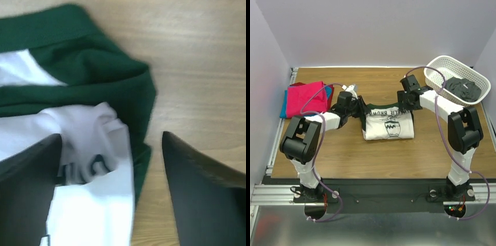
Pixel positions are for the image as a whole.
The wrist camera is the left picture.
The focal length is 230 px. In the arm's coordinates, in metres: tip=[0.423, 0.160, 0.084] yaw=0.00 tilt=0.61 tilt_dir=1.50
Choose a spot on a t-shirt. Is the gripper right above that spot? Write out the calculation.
T-shirt: at (89, 130)
Going straight down, the gripper lands at: (111, 132)
Error right in the image ≈ -0.014 m
Error up in the image ≈ 0.003 m
Image right, in the arm's axes = (cos(yaw), sin(yaw)) = (cos(0.00), sin(0.00)) = (1.000, 0.000)
Image up, in the arm's axes = (-sin(yaw), cos(yaw)) = (0.000, 1.000)
Move = error right * image right + error up * image up = -0.014 * (1.000, 0.000) + 0.003 * (0.000, 1.000) = (-0.014, 0.003) m
Target = tip + move = (0.423, 0.160) + (-0.014, 0.003) = (0.409, 0.163) m
Distance to move = sqrt((-0.014)^2 + 0.003^2) = 0.014 m
Lined up (within 0.02 m)? 0.014 < 0.02, so yes
